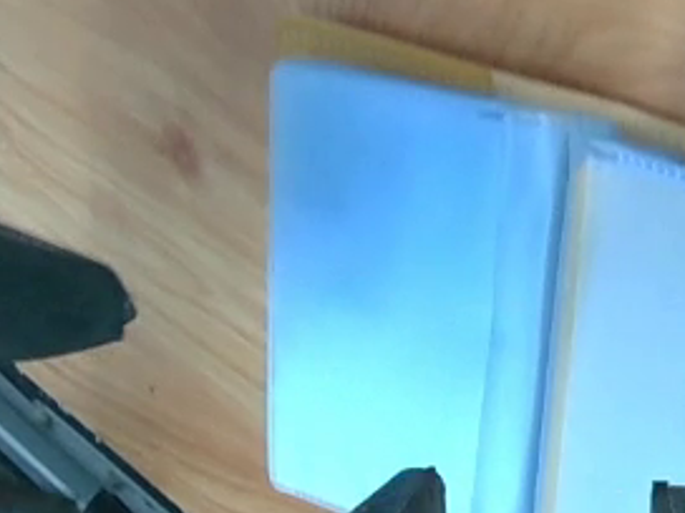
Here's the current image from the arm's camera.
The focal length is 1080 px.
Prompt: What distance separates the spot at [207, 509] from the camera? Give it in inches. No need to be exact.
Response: 13

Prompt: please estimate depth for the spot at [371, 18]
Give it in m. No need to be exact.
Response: 0.22

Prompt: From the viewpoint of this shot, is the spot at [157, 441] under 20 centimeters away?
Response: no

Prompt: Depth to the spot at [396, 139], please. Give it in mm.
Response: 205

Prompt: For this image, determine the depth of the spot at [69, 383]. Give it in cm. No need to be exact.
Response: 37

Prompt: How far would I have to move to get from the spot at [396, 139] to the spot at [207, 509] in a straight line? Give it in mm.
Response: 162

